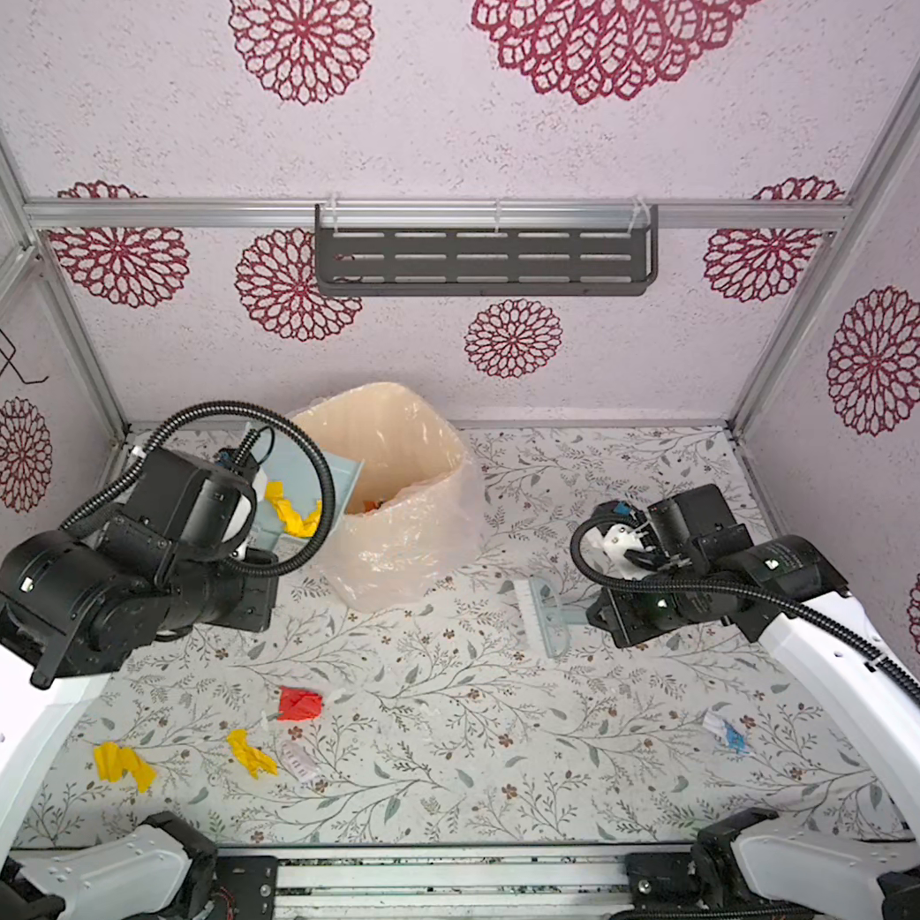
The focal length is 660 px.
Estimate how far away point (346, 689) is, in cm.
91.6
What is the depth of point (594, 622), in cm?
76.0
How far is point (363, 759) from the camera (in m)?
0.857
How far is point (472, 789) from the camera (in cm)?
83.8
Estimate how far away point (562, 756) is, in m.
0.860
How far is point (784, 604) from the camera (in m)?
0.495
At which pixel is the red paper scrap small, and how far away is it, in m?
(292, 704), 0.889 m
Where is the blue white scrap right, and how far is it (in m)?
(720, 727), 0.869 m
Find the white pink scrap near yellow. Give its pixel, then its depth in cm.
(298, 758), 84.8 cm
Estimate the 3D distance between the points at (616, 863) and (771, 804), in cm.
21.3
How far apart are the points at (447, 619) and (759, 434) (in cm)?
73.3
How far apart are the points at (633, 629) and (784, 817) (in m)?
0.387
